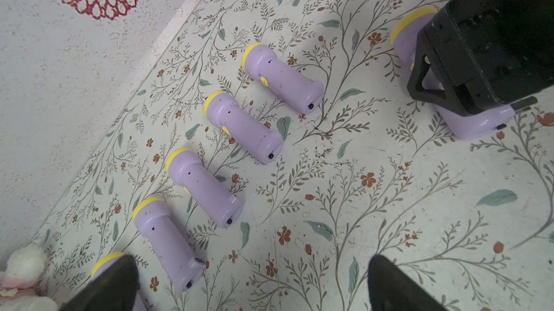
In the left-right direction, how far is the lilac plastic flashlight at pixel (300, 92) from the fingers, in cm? right: 5.1
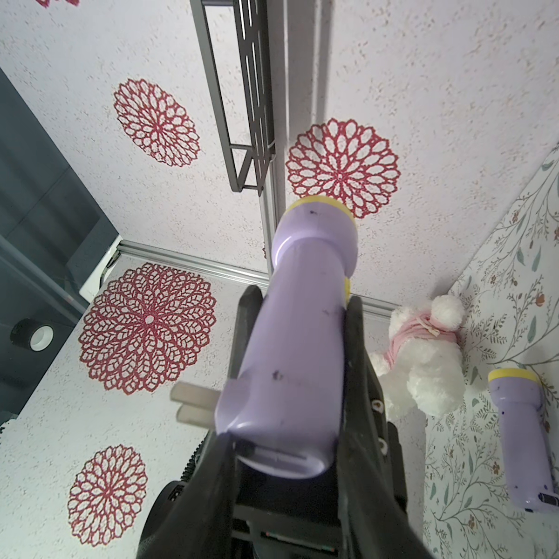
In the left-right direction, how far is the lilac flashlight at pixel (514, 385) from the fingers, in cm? right: 24.2
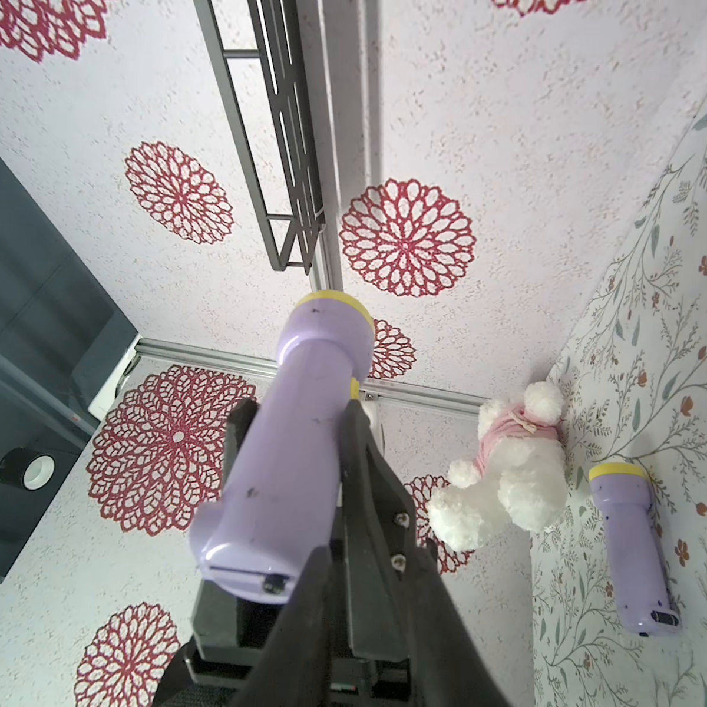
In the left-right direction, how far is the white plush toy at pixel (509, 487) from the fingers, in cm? right: 15.9
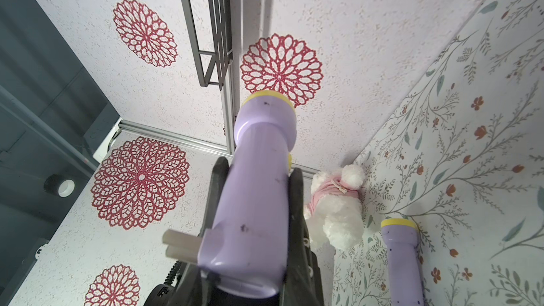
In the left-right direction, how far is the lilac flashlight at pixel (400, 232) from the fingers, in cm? right: 23.4
